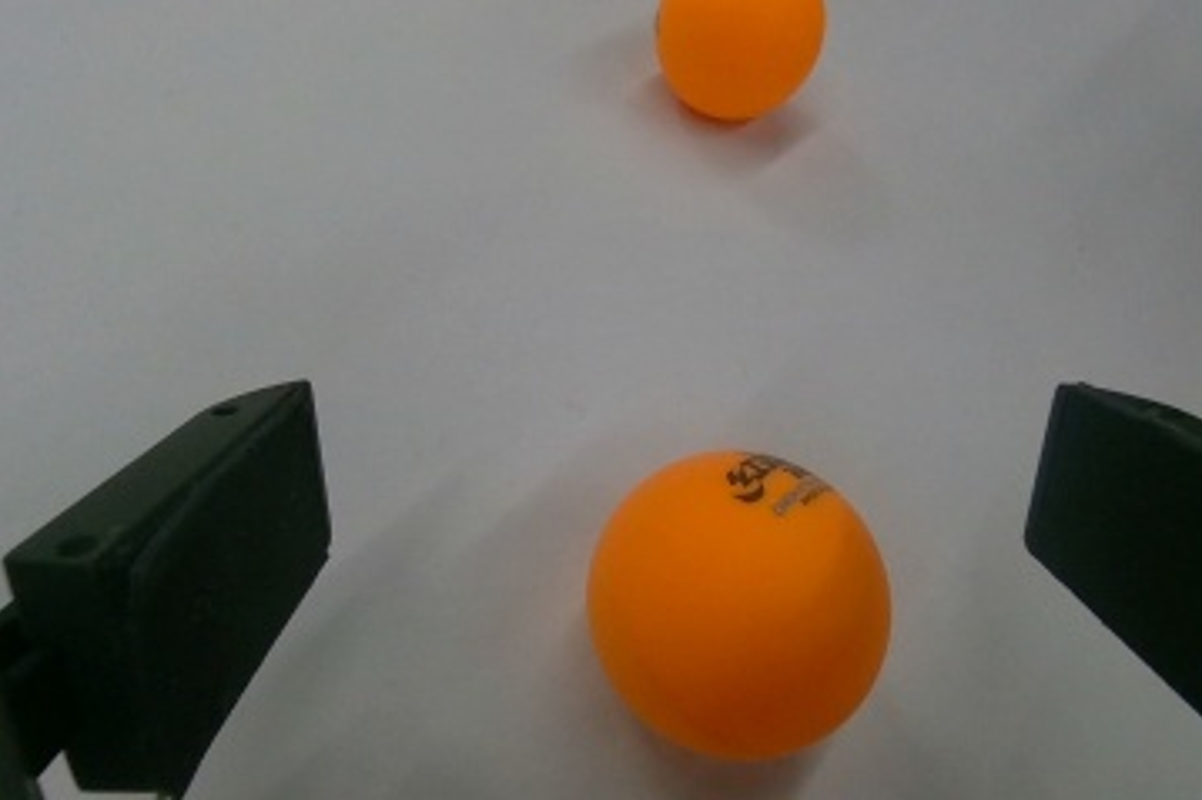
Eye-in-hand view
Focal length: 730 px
1. Planning a pinch grasp on the orange ball located at (738, 590): how wide is it? Answer in a sentence.
It measures about 1.5 in.
2. What's the depth to the orange ball located at (738, 590)? Tell me briefly.
Maybe 3.3 in.
